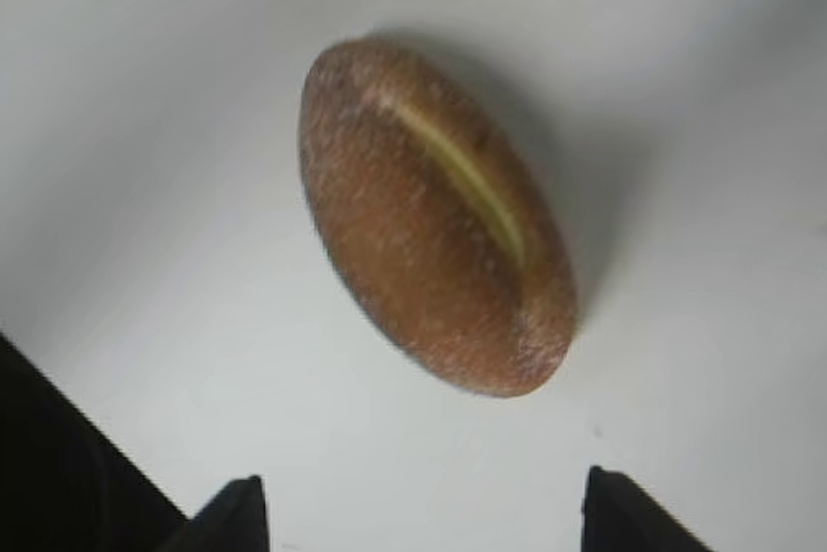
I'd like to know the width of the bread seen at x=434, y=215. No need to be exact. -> 6 cm.
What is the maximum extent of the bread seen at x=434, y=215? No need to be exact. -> 11 cm.
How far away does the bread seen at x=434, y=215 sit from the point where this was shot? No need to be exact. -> 21 cm.
